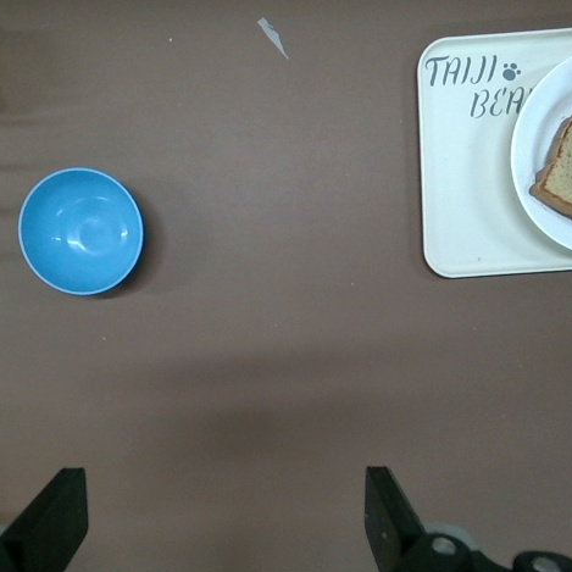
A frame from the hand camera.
jaw alignment to the blue bowl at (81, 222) - 19.1 cm left and 11.5 cm up
tool tip to the blue bowl along axis - 38.3 cm
